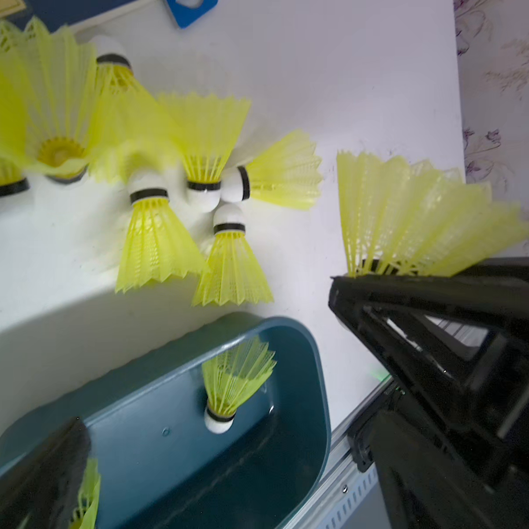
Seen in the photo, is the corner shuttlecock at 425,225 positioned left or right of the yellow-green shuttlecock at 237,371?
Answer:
right
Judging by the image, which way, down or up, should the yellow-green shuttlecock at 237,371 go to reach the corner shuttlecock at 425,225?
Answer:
up
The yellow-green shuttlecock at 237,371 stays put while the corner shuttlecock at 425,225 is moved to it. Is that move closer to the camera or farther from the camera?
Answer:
farther
